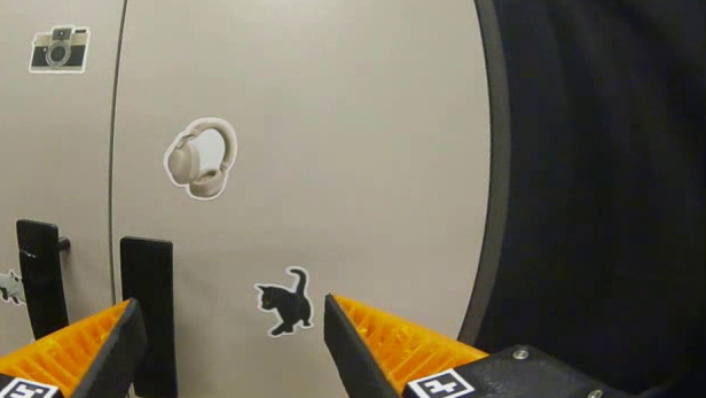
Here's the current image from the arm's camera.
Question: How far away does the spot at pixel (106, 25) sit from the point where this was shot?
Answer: 6.8 in

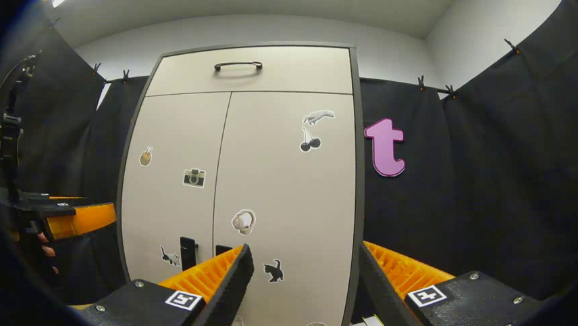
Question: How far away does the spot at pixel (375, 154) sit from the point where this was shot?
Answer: 32.6 in

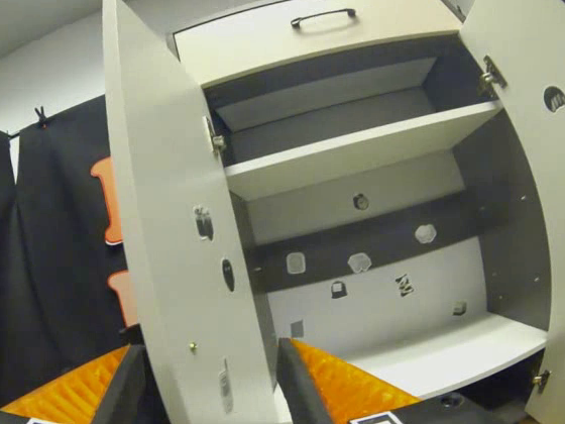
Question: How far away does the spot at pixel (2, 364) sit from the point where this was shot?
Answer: 21.9 in

